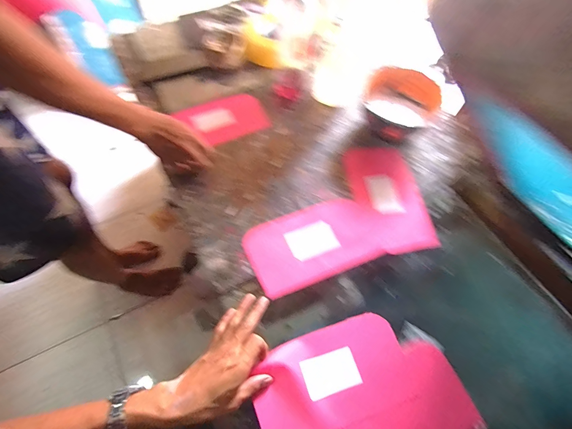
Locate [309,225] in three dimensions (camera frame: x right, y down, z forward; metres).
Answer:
(0.043, 0.020, 0.559)

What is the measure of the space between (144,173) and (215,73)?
64.0 cm

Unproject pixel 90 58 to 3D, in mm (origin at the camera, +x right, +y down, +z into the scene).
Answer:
(-887, -706, 1357)

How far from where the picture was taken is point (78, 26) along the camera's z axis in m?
1.221

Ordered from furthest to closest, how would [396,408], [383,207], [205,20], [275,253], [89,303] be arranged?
[89,303] → [205,20] → [383,207] → [275,253] → [396,408]

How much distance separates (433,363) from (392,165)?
1.213 feet

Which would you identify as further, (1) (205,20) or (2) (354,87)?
(1) (205,20)

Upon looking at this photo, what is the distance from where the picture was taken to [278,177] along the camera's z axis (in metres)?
0.603

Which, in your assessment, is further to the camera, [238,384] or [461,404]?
[461,404]

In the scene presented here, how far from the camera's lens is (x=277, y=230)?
21.50 inches

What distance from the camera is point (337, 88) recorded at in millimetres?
706

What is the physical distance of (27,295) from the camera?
3.254 ft

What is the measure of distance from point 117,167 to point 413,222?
1.347m

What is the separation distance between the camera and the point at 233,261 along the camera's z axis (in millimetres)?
510

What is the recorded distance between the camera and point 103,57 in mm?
1389

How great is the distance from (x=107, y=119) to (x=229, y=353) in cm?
37.5

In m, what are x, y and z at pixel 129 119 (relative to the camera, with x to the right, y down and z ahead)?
(-0.231, -0.141, 0.443)

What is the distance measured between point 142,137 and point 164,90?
0.910 feet

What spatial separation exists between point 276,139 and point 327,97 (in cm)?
17.0

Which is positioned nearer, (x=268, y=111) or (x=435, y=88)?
(x=435, y=88)

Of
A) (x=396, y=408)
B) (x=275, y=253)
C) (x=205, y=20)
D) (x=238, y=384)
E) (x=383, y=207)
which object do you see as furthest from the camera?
(x=205, y=20)

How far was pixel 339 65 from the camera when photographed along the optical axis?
2.338ft

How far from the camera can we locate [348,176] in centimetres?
62.1
